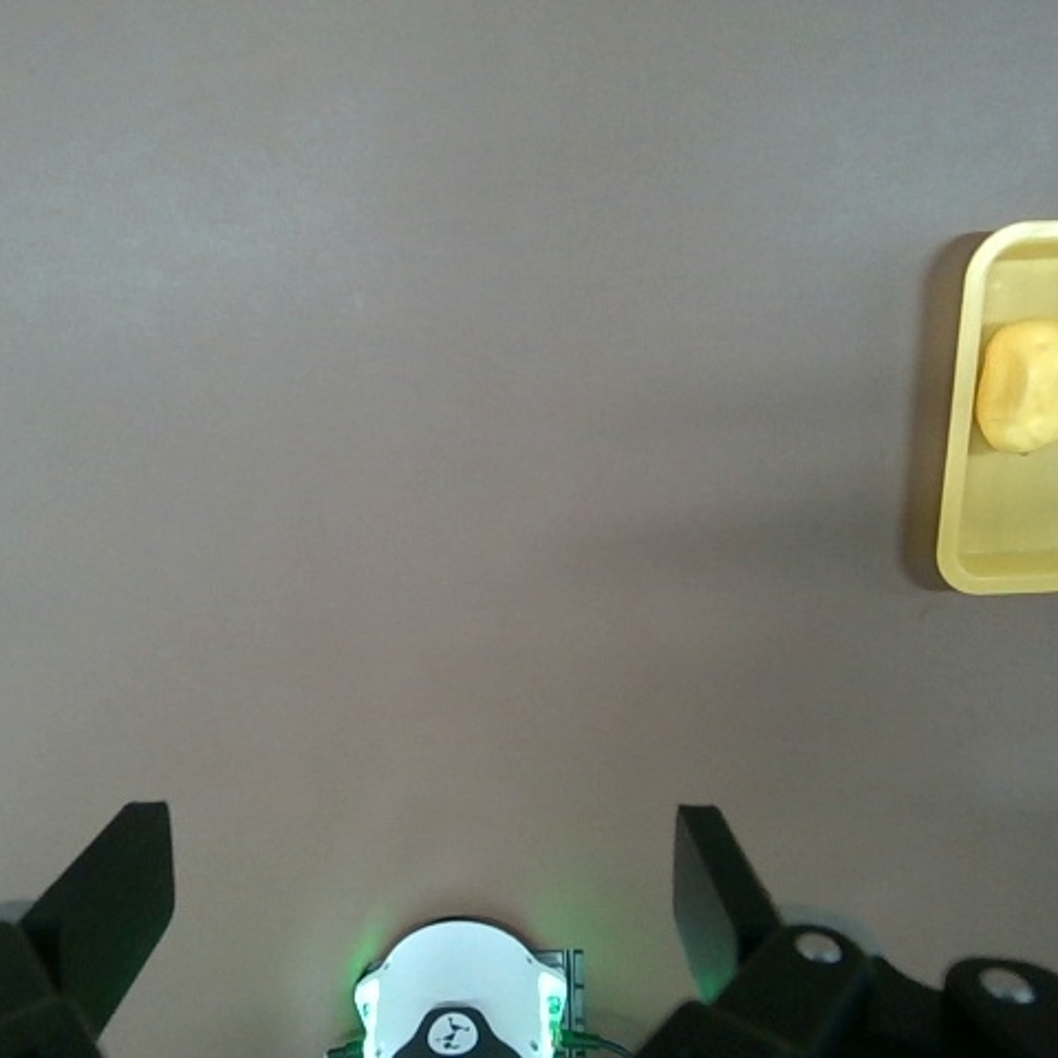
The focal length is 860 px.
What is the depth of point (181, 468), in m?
0.647
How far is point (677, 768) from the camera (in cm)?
69.9
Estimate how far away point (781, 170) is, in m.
0.579
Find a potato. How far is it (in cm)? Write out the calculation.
Location: (1037, 362)
Edge pixels: (1018, 453), (1043, 321)
Apparent span = sqrt((1043 - 1018)^2 + (453 - 321)^2) = 134 px
Physical span: about 9.1 cm
Depth = focal length * physical span / apparent span = 860 * 9.1 / 134 = 58.4 cm
